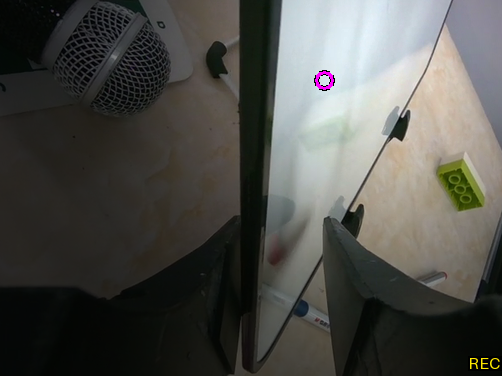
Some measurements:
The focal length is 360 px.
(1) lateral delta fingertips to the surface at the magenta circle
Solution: 0.5 in right
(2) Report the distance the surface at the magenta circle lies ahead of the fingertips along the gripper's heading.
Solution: 0.5 in
